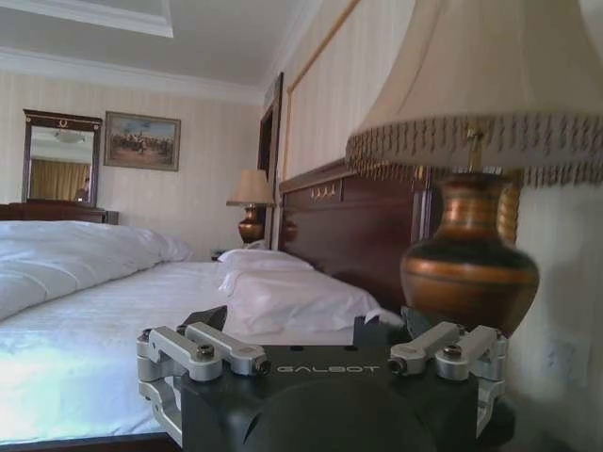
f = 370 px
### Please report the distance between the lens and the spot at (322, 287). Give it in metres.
1.197 metres.

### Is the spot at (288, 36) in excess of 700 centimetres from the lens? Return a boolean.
False

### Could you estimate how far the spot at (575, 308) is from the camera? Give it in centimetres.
68.9 centimetres.

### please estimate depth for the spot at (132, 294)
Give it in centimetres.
142.0 centimetres.

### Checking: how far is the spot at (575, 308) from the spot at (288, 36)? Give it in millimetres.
3027 millimetres.

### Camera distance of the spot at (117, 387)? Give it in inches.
31.4 inches.

